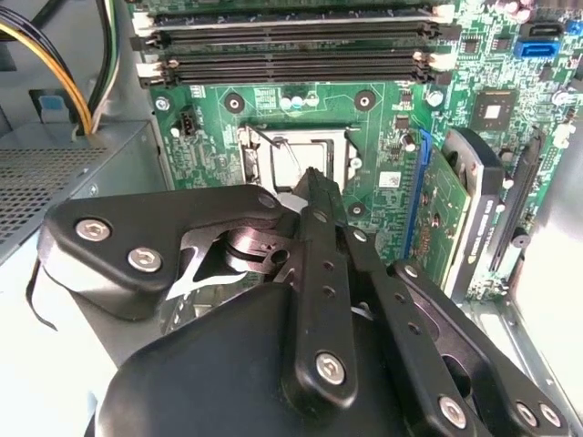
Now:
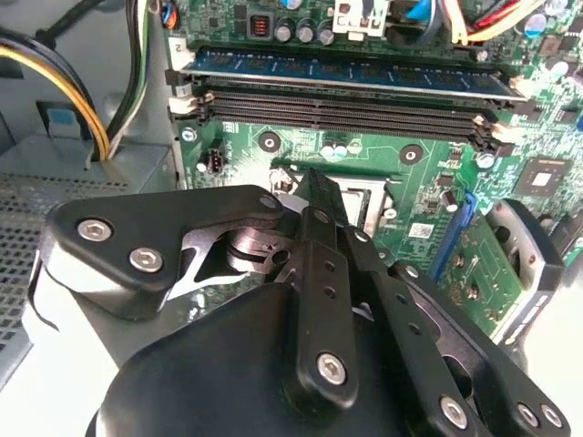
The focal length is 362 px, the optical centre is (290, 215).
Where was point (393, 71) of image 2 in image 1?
[327, 14]
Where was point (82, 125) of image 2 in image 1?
[69, 107]
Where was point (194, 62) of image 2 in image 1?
[153, 25]
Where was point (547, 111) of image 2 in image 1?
[482, 42]
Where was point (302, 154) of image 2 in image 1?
[266, 112]
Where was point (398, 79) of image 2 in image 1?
[329, 17]
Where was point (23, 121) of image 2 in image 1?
[19, 111]
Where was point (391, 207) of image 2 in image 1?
[355, 156]
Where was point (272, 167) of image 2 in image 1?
[240, 126]
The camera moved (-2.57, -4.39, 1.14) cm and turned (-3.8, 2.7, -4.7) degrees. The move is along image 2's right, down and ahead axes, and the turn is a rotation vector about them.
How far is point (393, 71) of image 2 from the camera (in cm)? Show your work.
Same point in image 1: (327, 14)
Lens distortion: small
Without the rotation = (327, 14) rotated by (3.8, -2.7, 4.7) degrees = (329, -14)
Shift in y = -14 - 71 = -85 px
Pixels from centre = -14 - 215 = -229 px
Depth = (focal length × move down - pixels from centre × move ahead) / shift = (362 × (-4.39) - (-229) × 1.14) / (-85) = (-1589.18 - (-261.06)) / (-85) = -1328.12 / (-85) = 15.6 cm
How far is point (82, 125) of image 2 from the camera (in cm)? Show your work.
Same point in image 1: (69, 107)
Lens distortion: small
Without the rotation = (69, 107) rotated by (3.8, -2.7, 4.7) degrees = (50, 57)
Shift in y = 57 - 125 = -68 px
Pixels from centre = 57 - 215 = -158 px
Depth = (focal length × move down - pixels from centre × move ahead) / shift = (362 × (-4.39) - (-158) × 1.14) / (-68) = (-1589.18 - (-180.12)) / (-68) = -1409.06 / (-68) = 20.7 cm
